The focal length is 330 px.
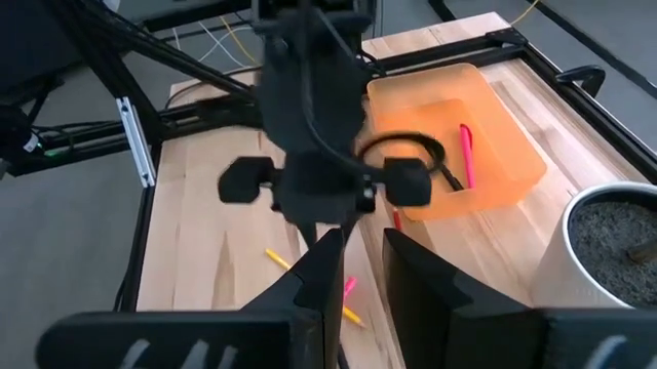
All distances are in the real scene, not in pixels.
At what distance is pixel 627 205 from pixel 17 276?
213.8 cm

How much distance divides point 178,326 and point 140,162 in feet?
2.05

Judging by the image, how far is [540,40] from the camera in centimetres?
206.5

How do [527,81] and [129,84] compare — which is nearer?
[129,84]

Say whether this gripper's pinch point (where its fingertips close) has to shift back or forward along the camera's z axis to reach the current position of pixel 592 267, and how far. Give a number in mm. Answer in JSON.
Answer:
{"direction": "forward", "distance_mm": 183}

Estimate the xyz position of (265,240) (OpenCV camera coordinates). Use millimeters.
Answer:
(-101, 82, 482)

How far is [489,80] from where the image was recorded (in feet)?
2.10

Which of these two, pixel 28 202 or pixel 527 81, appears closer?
pixel 527 81

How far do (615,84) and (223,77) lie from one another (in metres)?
2.15

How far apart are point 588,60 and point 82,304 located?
2.84 meters

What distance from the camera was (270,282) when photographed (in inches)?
17.38

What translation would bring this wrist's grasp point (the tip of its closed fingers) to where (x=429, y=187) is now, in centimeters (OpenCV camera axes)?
(5.9, -1.6, 13.3)

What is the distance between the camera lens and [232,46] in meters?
2.49

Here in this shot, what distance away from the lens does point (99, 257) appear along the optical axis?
1504 mm

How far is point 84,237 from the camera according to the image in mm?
1588

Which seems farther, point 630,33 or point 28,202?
point 630,33

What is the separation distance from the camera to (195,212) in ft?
1.73

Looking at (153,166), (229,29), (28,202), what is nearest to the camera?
(153,166)

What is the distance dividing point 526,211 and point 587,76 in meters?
0.31

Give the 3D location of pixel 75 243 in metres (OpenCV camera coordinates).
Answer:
(-1.246, 0.286, 1.575)

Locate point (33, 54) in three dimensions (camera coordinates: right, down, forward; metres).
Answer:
(-2.153, -0.923, 2.344)

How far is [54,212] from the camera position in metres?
1.71

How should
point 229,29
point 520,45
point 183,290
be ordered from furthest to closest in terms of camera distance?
point 229,29
point 520,45
point 183,290

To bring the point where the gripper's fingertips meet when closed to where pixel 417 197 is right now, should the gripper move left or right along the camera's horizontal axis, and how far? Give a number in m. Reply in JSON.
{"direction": "right", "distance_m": 0.051}

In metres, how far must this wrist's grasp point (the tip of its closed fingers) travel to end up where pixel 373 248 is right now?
0.35

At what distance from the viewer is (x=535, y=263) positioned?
416 millimetres

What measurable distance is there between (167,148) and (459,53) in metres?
0.62
